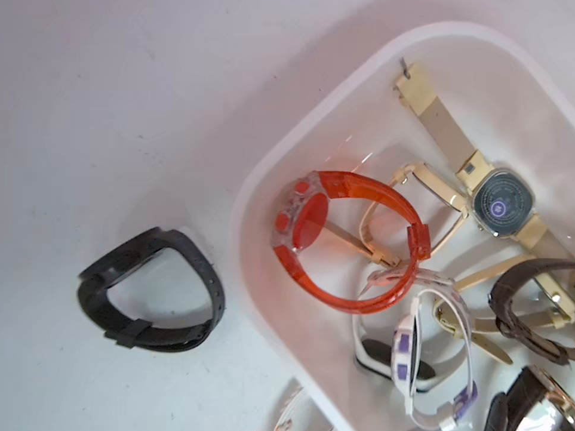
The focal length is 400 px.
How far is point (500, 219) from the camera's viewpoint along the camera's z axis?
207 millimetres

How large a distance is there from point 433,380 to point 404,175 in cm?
11.0

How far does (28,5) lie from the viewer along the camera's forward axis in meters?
0.301

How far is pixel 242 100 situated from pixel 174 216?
77 millimetres

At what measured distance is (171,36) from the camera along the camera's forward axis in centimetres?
27.6

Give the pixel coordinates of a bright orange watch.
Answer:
[350, 240]

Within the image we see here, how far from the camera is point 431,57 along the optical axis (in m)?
0.182

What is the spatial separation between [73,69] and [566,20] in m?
0.296

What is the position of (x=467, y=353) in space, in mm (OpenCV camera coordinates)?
(97, 70, 196)

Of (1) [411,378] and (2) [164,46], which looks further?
(2) [164,46]

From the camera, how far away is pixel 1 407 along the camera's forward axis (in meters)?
0.292

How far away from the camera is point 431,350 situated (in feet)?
0.709

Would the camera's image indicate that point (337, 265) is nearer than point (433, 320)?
No

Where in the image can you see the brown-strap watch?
(535, 427)

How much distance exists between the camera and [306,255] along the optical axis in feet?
0.806

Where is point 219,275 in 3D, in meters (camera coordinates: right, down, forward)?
(-0.037, 0.035, 0.260)

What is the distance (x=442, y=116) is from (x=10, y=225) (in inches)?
10.44

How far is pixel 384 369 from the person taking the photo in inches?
8.29

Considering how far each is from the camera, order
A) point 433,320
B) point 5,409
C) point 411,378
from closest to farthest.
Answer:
point 411,378, point 433,320, point 5,409

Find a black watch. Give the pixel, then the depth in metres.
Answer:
(150, 287), 0.271 metres
